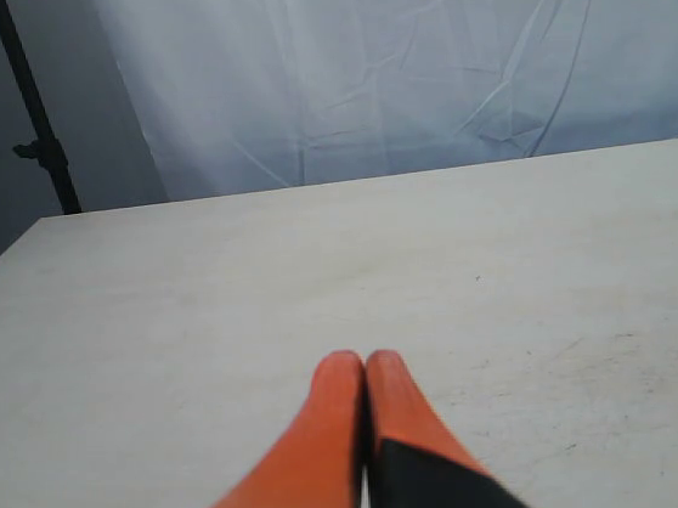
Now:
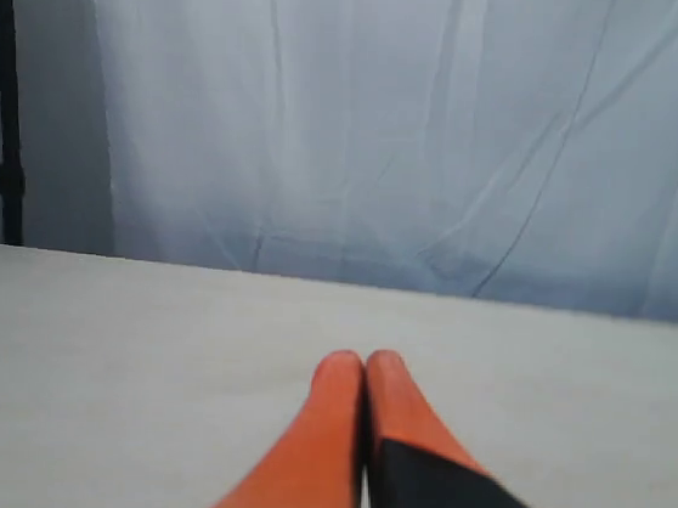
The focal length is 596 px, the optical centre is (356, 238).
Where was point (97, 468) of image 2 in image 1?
[194, 396]
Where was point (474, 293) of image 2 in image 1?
[531, 152]
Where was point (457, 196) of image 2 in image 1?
[491, 54]
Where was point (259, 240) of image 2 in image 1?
[300, 153]
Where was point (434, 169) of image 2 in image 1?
[460, 31]
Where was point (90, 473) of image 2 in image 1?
[188, 401]
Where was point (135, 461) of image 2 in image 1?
[227, 383]
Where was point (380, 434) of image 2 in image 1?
on the gripper
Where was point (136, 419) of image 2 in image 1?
[220, 346]
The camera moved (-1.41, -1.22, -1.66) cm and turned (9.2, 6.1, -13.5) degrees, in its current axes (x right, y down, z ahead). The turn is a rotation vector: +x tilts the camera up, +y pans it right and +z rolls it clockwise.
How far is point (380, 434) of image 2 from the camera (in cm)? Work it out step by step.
Match in image 1: it moves with the camera, so can't triangulate
Estimated depth ~ 8.7 cm
